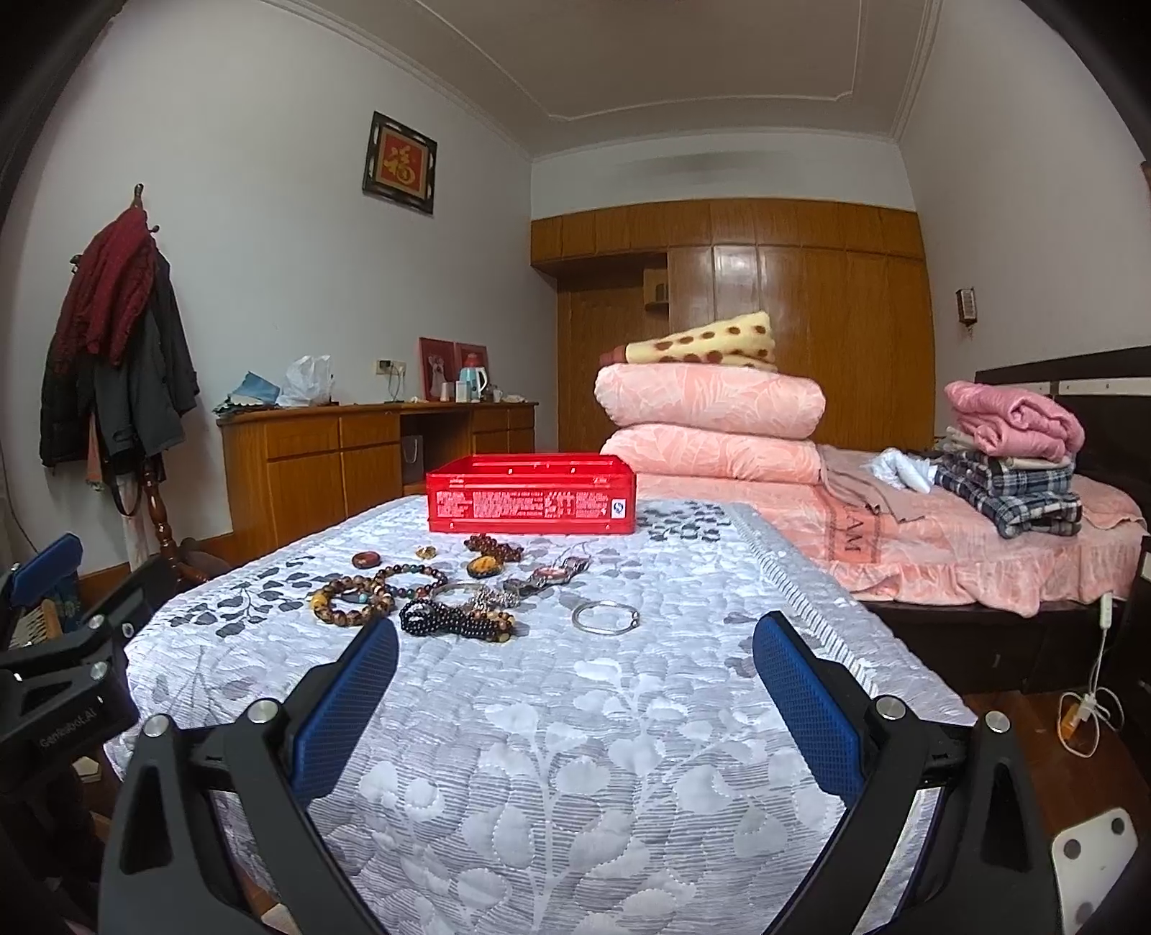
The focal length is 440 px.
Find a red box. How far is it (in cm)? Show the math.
Location: (531, 502)
Opposite edges: (426, 494), (636, 494)
Size in pixels = 636 − 426 = 210 px
Real size ≈ 24.0 cm
Depth = focal length × real size / size in pixels = 440 × 24.0 / 210 = 50.3 cm
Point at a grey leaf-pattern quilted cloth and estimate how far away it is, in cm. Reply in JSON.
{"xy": [612, 734], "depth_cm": 17.5}
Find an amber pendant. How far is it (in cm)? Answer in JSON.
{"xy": [483, 567], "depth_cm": 38.2}
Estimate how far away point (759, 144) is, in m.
2.838
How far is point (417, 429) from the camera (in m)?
2.442
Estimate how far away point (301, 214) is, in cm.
168.4
